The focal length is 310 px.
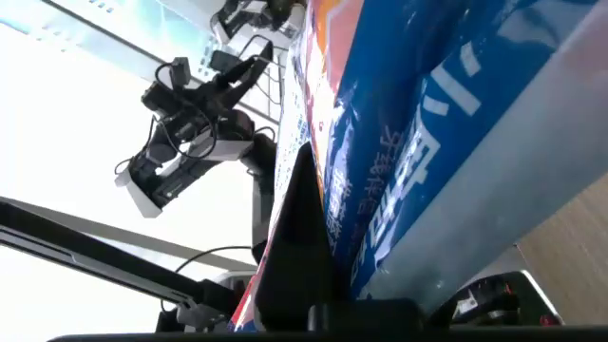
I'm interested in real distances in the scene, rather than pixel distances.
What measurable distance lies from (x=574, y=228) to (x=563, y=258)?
37 mm

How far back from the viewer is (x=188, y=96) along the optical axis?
1.993ft

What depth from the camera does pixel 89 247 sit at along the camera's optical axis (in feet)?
1.331

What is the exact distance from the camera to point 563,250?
1.152 ft

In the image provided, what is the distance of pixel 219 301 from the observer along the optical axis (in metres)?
0.497

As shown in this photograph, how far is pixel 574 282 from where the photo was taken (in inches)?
13.11

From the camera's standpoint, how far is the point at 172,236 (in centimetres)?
213.7

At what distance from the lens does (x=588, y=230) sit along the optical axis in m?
0.341

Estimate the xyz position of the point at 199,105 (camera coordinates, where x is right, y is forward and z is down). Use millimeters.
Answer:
(-204, 613, -127)

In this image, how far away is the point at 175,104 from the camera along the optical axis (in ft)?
1.935

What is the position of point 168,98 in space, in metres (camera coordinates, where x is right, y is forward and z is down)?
(-0.250, 0.576, -0.133)

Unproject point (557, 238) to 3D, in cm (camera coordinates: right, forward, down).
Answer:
(29.5, 36.1, 8.0)

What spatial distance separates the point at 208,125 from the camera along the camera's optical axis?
617mm
